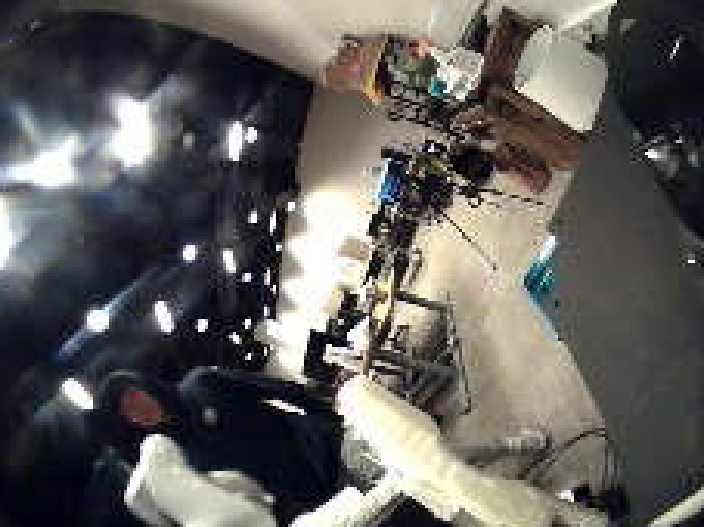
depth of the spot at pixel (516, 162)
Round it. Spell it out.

One hundred twenty centimetres.

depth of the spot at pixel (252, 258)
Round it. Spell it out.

Five hundred forty-five centimetres.

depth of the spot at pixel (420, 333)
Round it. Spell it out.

Three hundred twenty centimetres.

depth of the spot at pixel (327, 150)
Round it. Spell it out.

Five hundred thirty-two centimetres.

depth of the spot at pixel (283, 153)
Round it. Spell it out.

Five hundred six centimetres.

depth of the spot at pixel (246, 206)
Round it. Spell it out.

Four hundred sixty-two centimetres.

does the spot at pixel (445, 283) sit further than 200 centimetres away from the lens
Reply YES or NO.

YES.

